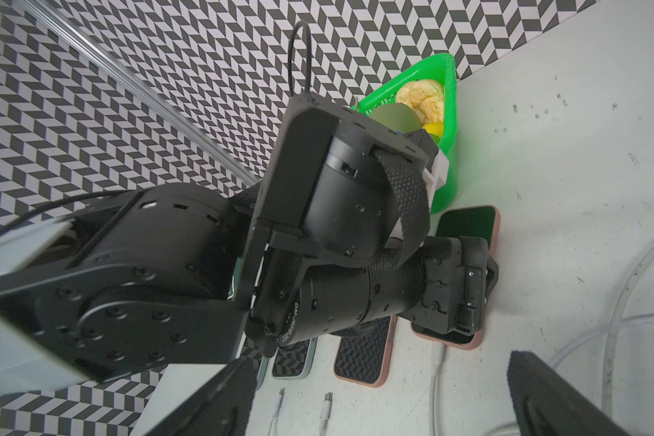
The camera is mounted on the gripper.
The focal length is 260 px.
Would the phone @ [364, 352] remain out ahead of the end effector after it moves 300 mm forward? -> No
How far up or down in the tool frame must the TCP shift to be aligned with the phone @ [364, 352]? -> 166 mm down
